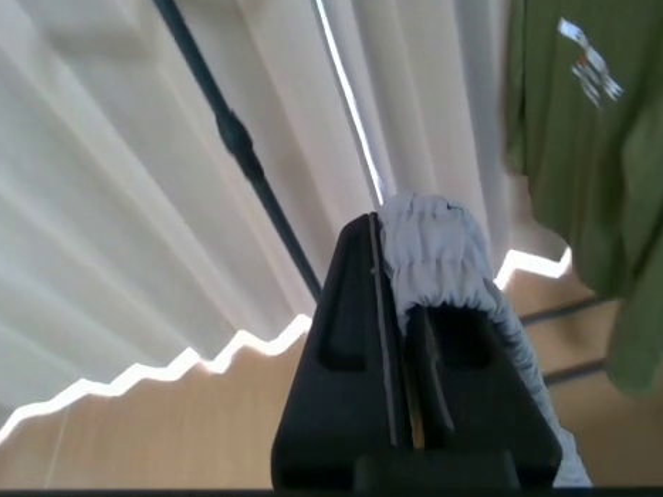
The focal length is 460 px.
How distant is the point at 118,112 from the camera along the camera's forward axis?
0.788 m

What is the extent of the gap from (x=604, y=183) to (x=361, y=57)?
0.428 metres

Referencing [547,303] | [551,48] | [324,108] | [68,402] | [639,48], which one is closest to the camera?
[639,48]

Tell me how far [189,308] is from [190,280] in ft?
0.358

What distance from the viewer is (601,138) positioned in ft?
2.046

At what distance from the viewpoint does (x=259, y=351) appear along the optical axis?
4.582 feet

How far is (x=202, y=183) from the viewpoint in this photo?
94.4 cm

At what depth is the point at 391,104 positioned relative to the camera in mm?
852

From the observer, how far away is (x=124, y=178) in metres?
0.899

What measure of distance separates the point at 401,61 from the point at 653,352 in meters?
0.612

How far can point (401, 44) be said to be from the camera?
2.574 feet

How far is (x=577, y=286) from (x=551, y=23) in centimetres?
76.1

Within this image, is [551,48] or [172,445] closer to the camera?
[551,48]

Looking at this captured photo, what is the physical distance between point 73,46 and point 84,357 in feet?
2.961

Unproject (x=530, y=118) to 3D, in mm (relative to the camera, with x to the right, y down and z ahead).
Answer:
(356, -233, 808)

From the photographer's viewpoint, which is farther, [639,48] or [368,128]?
[368,128]

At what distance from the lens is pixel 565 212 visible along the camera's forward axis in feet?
2.655

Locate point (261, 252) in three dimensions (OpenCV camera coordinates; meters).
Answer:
(-0.169, 0.009, 1.146)

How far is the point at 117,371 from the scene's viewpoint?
1.383 m

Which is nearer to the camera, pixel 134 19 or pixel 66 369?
pixel 134 19

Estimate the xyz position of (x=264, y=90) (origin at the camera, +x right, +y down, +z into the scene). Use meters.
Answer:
(-0.118, -0.283, 0.831)

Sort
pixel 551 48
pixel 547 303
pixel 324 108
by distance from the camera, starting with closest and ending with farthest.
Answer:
1. pixel 551 48
2. pixel 324 108
3. pixel 547 303

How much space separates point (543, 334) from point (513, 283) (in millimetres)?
167
